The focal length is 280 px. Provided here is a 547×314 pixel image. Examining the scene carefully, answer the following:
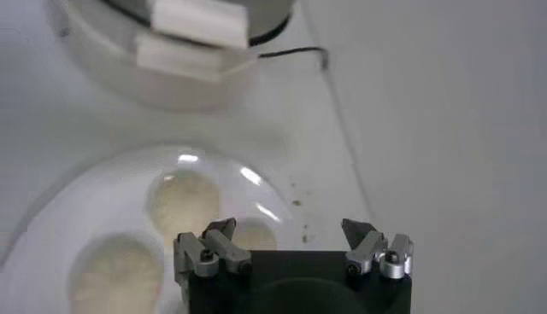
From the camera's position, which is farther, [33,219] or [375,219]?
[375,219]

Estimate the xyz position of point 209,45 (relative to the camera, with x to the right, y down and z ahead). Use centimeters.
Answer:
(-7.6, -12.7, 31.5)

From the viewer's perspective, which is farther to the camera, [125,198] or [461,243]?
[461,243]

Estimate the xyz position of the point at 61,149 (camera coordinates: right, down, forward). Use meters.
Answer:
(-0.245, -0.010, 0.317)

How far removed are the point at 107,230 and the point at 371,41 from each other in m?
0.542

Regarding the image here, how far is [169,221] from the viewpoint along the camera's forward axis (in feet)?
1.097

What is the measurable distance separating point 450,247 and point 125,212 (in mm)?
460

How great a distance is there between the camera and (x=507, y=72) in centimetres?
43.2

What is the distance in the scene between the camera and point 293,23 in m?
0.536

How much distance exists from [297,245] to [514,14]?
48.4 cm

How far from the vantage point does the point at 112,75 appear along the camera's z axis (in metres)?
0.367

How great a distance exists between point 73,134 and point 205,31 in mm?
201

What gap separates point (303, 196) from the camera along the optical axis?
16.65 inches

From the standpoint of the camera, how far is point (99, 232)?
29.9 centimetres

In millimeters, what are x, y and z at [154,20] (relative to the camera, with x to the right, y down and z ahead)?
(-117, -132, 264)

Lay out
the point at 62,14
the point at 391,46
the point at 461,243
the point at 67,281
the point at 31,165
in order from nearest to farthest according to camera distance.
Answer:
the point at 67,281, the point at 31,165, the point at 62,14, the point at 461,243, the point at 391,46

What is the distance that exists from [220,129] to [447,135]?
362mm

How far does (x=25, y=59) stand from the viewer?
0.333 meters

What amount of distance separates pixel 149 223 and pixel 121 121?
136 millimetres

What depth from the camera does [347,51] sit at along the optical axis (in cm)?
57.1

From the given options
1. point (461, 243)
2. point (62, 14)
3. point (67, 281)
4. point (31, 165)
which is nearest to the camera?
point (67, 281)

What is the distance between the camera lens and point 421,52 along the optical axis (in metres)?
0.478

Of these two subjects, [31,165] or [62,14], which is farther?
[62,14]
